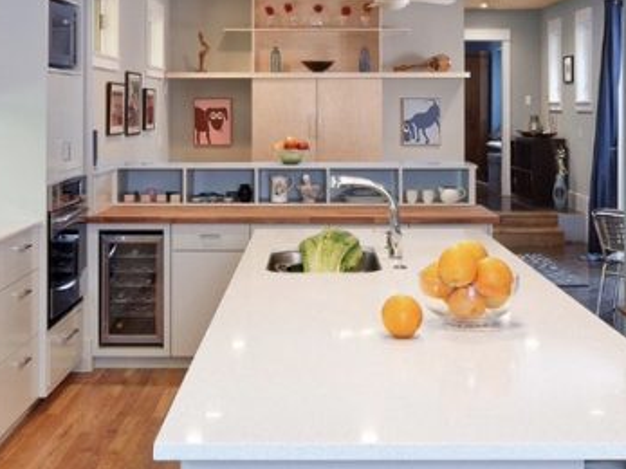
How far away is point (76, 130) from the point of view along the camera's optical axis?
5527mm

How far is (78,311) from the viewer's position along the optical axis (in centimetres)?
567

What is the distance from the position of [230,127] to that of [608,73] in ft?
11.7

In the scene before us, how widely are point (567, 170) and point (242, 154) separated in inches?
147

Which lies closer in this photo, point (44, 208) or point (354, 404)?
point (354, 404)

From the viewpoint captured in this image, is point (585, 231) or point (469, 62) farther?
point (469, 62)

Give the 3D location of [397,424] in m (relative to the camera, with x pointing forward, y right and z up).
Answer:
(1.83, 0.15, -0.33)

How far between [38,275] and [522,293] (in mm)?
2629

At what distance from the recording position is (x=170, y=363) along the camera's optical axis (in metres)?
5.91

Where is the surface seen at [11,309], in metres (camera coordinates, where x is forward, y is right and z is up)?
(4.55, -1.26, -0.31)

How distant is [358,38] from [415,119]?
39.3 inches

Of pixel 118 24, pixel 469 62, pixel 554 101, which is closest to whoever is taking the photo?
pixel 118 24

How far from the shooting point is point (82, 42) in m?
5.60

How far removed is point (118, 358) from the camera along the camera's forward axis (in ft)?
19.4

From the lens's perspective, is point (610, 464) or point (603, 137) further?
point (603, 137)

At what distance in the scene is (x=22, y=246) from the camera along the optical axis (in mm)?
4711

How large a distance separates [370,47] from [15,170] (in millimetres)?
5260

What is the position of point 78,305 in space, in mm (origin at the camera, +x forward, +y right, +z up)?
(5667, -1226, -367)

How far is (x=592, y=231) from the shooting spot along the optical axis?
383 inches

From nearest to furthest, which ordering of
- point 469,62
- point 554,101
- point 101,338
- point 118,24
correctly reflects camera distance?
1. point 101,338
2. point 118,24
3. point 554,101
4. point 469,62

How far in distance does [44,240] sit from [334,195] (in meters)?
2.15

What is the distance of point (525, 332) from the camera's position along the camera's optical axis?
8.34 feet

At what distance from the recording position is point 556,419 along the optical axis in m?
1.85
